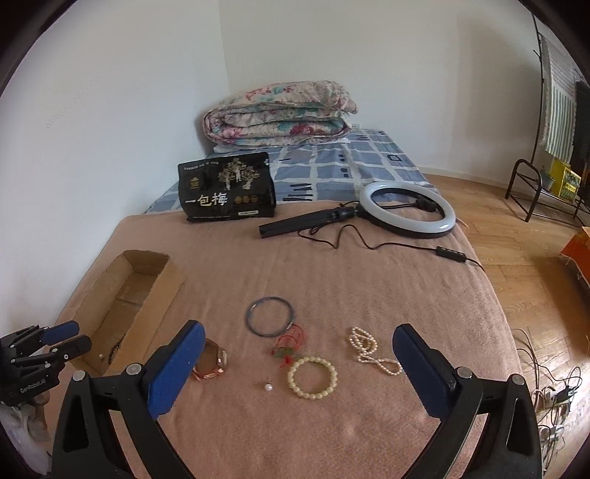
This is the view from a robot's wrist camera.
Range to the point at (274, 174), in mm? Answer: Estimated at 758 mm.
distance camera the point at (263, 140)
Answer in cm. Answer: Close to 100.4 cm.
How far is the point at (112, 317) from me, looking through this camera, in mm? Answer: It's roughly 327 mm from the lens.
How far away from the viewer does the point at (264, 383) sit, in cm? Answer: It's about 25.2 cm away.
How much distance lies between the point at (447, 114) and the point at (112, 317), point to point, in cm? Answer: Somewhere around 196.7 cm.
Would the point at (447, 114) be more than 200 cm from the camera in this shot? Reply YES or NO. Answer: NO.
